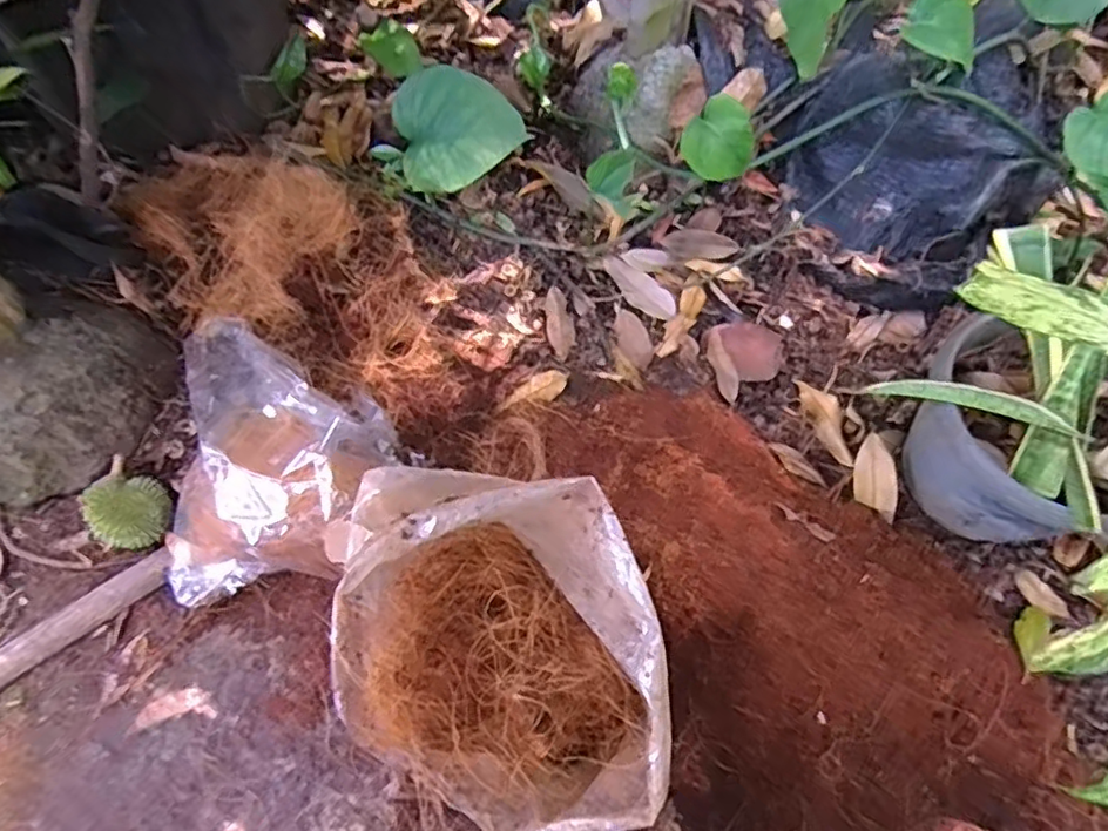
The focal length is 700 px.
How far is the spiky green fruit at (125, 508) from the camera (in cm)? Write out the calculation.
Opposite edges: (79, 510), (172, 510)
Actual size ≈ 9.7 cm
Size in the image = 172 - 79 = 93 px
Distance from the camera = focal length · actual size / size in the image = 700 · 9.7 / 93 = 73.0 cm
